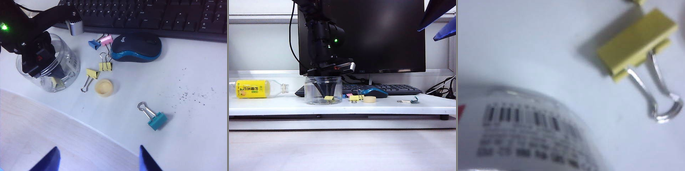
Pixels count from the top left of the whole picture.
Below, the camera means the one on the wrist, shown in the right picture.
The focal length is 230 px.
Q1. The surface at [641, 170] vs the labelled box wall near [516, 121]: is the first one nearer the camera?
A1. no

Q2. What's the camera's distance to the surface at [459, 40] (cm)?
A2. roughly 7.7 centimetres

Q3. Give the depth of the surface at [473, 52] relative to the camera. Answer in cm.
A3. roughly 8.0 centimetres

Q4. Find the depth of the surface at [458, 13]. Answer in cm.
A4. roughly 7.4 centimetres

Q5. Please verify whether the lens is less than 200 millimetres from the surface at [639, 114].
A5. yes

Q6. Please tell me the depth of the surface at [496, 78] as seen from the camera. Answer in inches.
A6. roughly 3.4 inches

